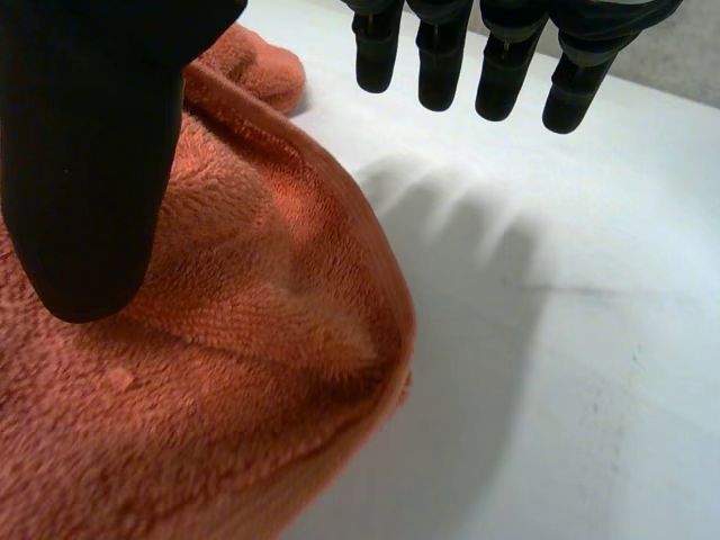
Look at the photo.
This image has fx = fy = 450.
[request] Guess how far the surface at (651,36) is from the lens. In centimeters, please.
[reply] 51.4 cm
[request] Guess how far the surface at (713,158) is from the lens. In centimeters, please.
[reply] 34.1 cm
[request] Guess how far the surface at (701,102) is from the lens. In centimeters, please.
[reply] 50.8 cm
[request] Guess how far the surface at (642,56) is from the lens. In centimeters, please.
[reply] 52.6 cm
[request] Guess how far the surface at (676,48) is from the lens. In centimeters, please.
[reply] 50.7 cm
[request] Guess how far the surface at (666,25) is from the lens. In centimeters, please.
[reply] 50.3 cm
